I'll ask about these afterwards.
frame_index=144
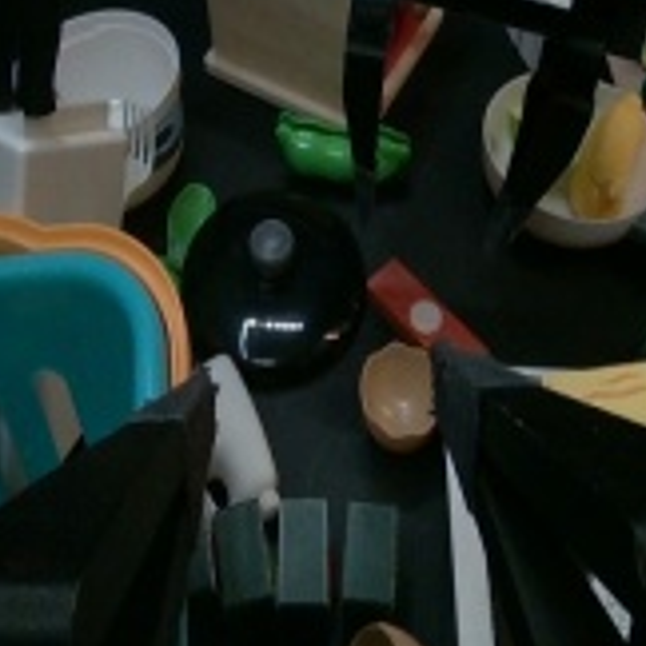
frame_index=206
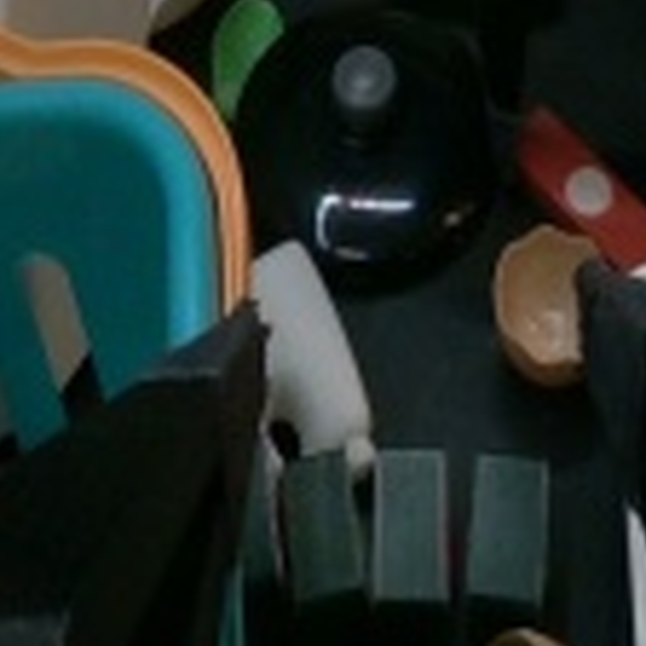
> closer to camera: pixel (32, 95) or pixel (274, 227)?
pixel (32, 95)
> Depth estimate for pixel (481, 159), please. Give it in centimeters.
roughly 37.1 cm
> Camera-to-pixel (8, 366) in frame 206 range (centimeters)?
roughly 28.4 cm
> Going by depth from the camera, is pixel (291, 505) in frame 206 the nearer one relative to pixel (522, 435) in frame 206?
yes
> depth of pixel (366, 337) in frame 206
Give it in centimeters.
roughly 35.2 cm
